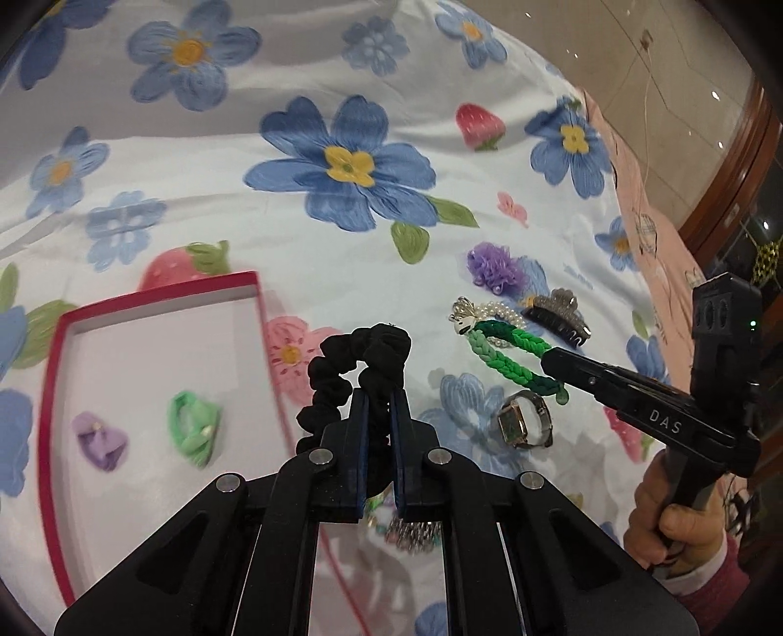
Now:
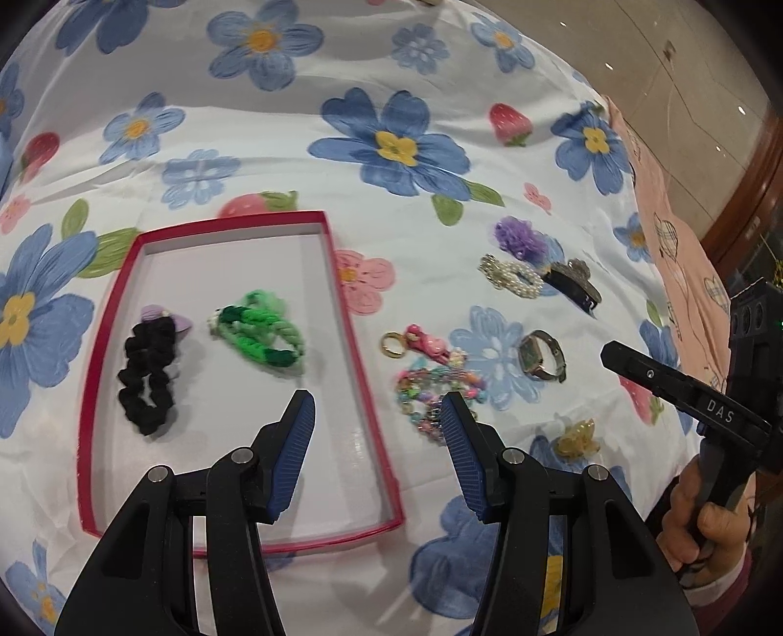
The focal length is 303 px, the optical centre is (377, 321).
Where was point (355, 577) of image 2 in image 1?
out of view
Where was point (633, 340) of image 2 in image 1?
[619, 361]
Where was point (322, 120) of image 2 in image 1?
[261, 139]
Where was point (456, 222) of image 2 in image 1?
[421, 257]
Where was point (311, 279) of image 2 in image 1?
[247, 365]
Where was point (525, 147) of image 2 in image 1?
[498, 150]
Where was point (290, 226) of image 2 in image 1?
[219, 292]
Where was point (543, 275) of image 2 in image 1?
[525, 311]
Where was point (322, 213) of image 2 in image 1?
[253, 274]
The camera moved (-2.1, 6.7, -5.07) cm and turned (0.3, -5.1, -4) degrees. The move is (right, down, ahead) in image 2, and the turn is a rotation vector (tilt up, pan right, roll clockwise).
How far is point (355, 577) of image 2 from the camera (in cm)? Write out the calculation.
In image 1: out of view, so can't triangulate
Estimated depth ≈ 12.1 cm
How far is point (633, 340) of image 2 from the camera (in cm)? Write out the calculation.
In image 1: (619, 361)
Lens distortion: too large to triangulate
Estimated depth ≈ 35.8 cm
